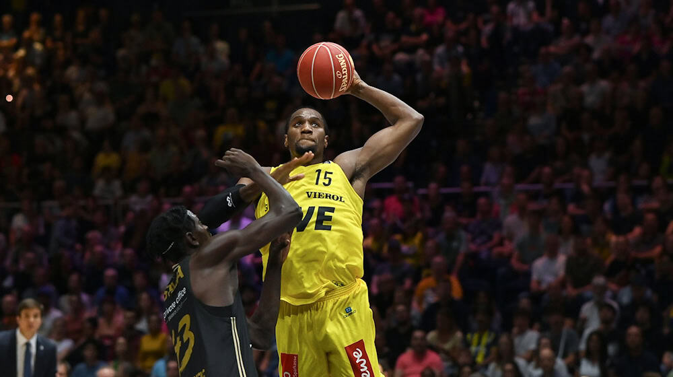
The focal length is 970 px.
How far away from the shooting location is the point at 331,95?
22.1 feet

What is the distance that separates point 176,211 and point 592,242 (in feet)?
26.5

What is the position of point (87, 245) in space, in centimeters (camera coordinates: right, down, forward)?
(-379, 86, 1480)

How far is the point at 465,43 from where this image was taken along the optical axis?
15.9m

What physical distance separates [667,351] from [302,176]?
6265 mm

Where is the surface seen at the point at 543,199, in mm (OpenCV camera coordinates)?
(2794, 150, 13164)

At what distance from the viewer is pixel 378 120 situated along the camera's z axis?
15.1 meters

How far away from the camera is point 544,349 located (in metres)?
10.7

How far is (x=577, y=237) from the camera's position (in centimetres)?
1204

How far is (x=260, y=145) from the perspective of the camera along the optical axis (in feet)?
49.1

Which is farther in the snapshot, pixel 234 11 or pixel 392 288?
pixel 234 11

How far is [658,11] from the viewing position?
618 inches

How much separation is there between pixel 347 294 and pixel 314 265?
12.0 inches

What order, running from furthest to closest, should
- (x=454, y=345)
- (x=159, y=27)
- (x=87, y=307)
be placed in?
(x=159, y=27) > (x=87, y=307) > (x=454, y=345)

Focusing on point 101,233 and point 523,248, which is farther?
point 101,233

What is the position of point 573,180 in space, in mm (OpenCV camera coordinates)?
(3189, -113, 13141)

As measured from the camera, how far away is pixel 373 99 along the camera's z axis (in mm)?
6832

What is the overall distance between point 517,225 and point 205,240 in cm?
814

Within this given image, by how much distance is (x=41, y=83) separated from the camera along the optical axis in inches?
727

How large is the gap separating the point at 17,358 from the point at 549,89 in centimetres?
872

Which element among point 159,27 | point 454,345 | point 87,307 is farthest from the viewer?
point 159,27

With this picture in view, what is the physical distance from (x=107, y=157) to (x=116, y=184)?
76 cm

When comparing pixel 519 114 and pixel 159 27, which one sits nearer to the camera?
pixel 519 114
